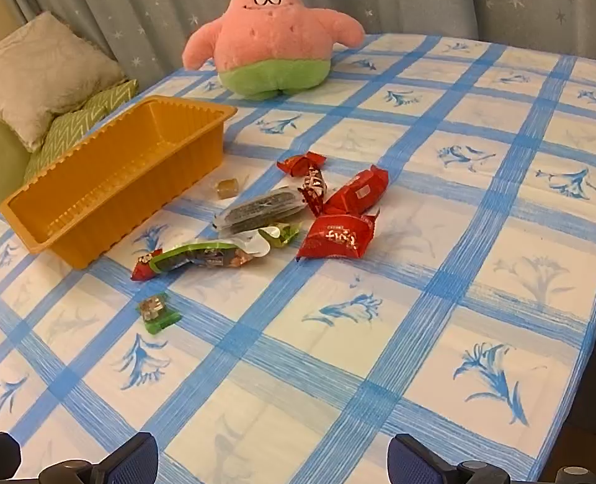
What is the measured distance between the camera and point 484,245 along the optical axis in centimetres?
35.1

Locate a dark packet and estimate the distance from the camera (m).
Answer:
[259,209], 0.415 m

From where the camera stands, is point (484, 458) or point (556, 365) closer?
point (484, 458)

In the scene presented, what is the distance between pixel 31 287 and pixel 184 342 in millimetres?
255

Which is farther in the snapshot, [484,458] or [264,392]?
[264,392]

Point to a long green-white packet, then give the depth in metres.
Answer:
[204, 259], 0.397 metres

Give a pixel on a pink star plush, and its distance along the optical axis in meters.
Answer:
(269, 38), 0.571 meters

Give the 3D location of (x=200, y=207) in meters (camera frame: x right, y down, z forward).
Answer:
(-0.104, -0.038, 0.494)

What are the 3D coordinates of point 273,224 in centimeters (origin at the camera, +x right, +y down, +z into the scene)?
(-2.1, -1.6, 41.8)

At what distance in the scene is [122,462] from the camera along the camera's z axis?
0.09 m

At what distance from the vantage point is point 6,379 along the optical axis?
37.1cm

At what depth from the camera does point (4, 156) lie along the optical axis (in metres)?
1.28

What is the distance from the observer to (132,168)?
0.62m

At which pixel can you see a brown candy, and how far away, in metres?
[226, 188], 0.491 metres

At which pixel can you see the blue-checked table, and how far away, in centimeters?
[335, 373], 29.7 centimeters

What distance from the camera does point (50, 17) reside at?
52.98 inches

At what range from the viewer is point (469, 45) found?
0.69 meters

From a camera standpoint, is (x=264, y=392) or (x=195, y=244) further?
(x=195, y=244)

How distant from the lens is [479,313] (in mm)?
305

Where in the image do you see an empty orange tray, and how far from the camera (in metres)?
(76, 192), 0.587 metres

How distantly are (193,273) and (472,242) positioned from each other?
0.797ft

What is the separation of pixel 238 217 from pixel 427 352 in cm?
20.6

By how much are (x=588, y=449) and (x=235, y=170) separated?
95.4 cm
